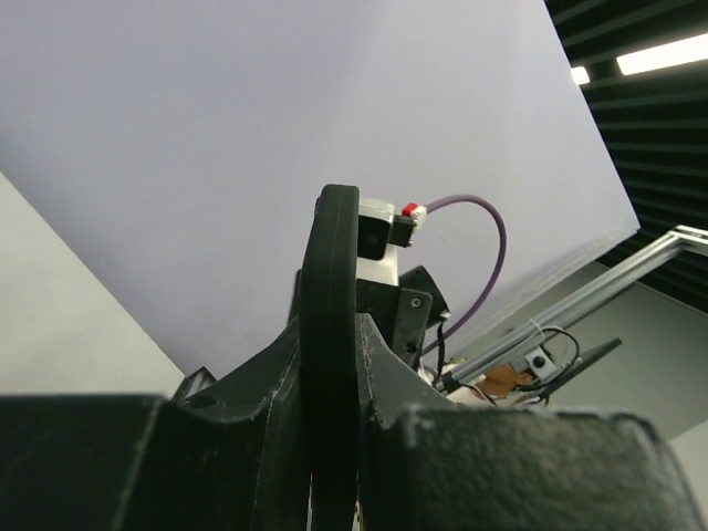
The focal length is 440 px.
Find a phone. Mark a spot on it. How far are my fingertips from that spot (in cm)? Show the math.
Where the fingertips would meet: pixel (337, 320), depth ≈ 14.9 cm
Phone: pixel (332, 332), depth ≈ 9.0 cm
Ahead = object depth − fingertip depth = 9.0 − 14.9 = -5.9 cm
Right of the fingertips ≈ 0.1 cm
Down from the fingertips ≈ -0.4 cm
Total distance = √(ahead² + right² + down²) = √((-5.9)² + 0.1² + (-0.4)²) = 5.9 cm
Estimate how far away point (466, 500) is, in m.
0.03
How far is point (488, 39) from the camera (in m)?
0.79
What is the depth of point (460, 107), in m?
0.81
